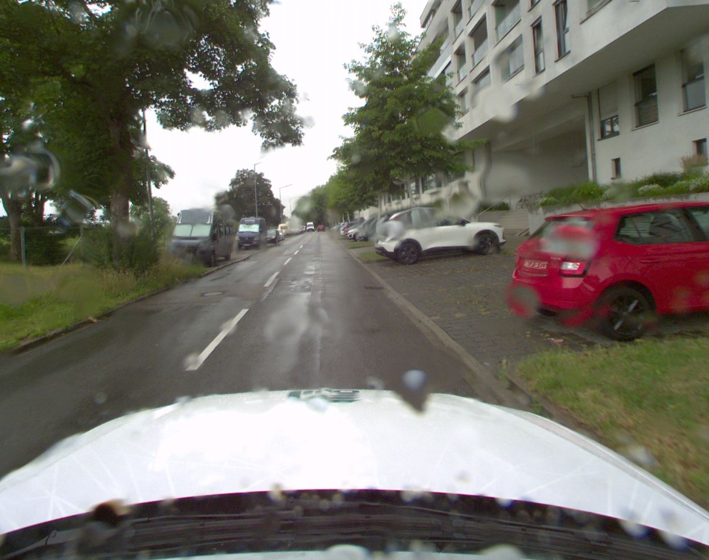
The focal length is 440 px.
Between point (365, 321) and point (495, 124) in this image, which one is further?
point (495, 124)

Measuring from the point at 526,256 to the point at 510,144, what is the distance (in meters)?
26.2

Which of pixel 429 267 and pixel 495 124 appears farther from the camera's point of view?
pixel 495 124

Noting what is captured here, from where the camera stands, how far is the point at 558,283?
17.5 ft

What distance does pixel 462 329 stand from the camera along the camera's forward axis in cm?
616

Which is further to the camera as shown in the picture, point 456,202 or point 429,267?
point 456,202

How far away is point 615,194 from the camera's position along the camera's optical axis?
15.4 metres

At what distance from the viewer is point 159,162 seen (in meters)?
26.6

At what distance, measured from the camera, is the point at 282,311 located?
7.89 m

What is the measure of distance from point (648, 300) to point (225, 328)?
549cm

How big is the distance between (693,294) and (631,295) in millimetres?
700

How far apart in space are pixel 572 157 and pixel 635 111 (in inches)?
523

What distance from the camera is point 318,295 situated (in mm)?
9318

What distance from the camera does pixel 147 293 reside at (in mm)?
10935

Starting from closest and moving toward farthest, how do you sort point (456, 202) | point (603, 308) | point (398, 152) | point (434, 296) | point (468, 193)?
point (603, 308), point (434, 296), point (398, 152), point (468, 193), point (456, 202)

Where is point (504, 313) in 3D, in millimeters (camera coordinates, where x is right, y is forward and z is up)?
(2220, 6892, -465)

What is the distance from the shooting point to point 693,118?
50.5ft

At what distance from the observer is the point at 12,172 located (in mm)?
23469

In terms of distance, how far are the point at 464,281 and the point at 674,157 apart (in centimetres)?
1174

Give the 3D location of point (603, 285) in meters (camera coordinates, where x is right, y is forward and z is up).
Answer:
(2.83, 5.33, -0.03)

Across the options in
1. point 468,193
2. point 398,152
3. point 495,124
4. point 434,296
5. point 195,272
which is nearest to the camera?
point 434,296

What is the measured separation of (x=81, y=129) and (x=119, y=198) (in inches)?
80.5

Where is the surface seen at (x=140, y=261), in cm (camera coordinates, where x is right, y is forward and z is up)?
(-607, 1182, 50)
